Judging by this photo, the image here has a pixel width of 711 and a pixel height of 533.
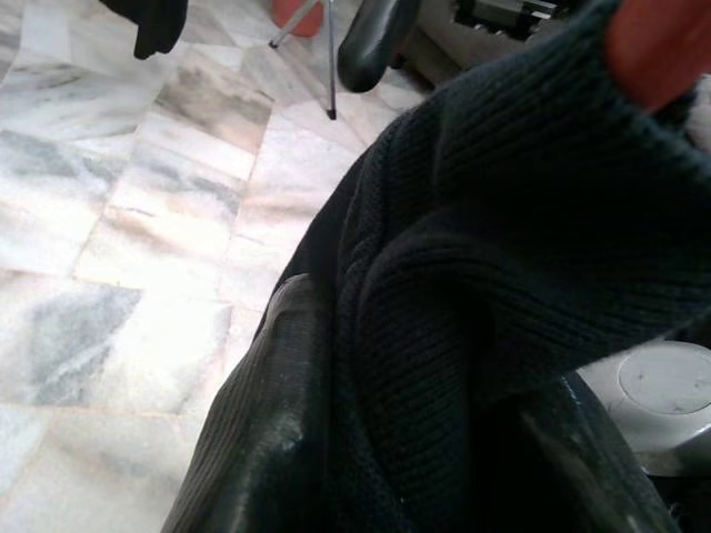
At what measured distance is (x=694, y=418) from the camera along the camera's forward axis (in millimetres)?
277

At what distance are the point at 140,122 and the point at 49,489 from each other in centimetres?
83.1

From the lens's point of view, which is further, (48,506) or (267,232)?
(267,232)

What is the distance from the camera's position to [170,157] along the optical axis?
3.535 ft

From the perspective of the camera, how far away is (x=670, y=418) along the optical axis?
28.3cm

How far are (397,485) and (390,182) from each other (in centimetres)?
4.4

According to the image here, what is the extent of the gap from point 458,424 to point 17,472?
80.7cm

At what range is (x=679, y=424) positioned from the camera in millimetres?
280

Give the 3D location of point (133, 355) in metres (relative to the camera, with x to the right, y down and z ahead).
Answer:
(-0.396, 0.150, 0.785)

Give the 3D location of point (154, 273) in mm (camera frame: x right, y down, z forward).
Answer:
(-406, 7, 889)

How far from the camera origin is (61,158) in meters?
0.963

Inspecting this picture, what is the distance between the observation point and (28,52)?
1.108 meters

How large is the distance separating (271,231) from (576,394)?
1028 mm

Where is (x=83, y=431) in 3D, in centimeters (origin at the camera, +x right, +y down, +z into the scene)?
(-42.8, 25.0, 69.4)

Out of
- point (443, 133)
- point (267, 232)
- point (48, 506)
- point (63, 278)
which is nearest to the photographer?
point (443, 133)

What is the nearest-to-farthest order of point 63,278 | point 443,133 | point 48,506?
1. point 443,133
2. point 48,506
3. point 63,278

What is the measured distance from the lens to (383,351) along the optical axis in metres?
0.061

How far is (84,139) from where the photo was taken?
1015mm

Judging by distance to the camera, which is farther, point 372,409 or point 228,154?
point 228,154

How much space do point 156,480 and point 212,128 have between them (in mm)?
862

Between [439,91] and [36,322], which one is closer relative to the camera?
[439,91]

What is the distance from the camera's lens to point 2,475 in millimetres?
628

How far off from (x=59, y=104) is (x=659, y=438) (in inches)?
50.17
